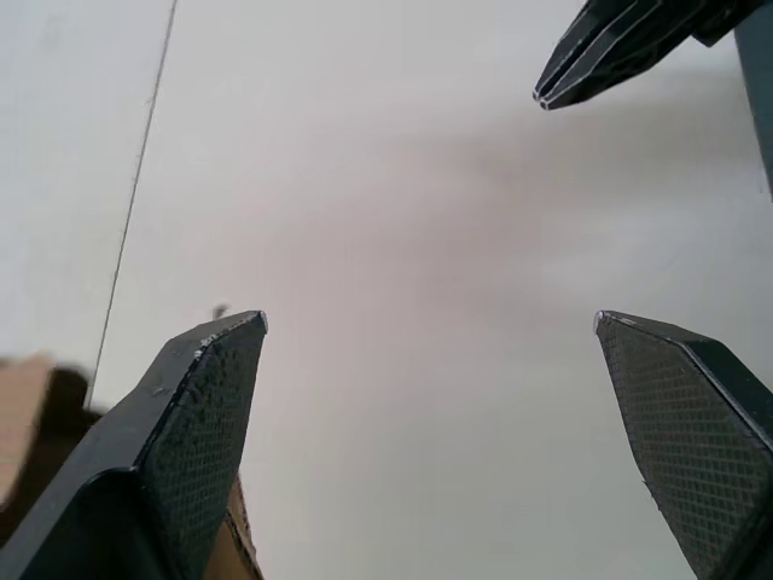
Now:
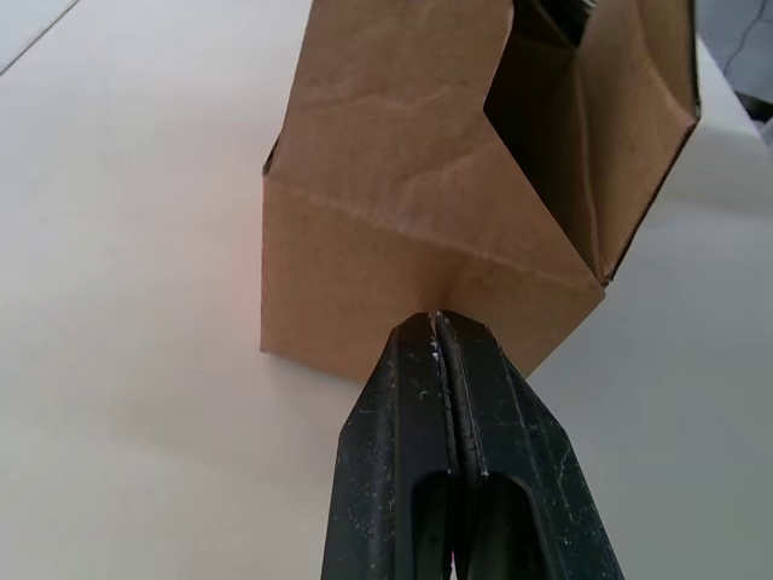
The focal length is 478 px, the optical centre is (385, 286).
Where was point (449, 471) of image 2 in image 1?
on the gripper
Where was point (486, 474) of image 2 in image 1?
on the gripper
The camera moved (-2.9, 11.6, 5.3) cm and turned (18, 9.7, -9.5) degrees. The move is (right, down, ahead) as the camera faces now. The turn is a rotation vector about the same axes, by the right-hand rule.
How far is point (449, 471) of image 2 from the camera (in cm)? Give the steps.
In image 1: it moves with the camera, so can't triangulate
Estimated depth ≈ 5.7 cm
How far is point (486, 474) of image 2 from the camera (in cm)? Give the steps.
In image 1: it moves with the camera, so can't triangulate
Estimated depth ≈ 5.6 cm
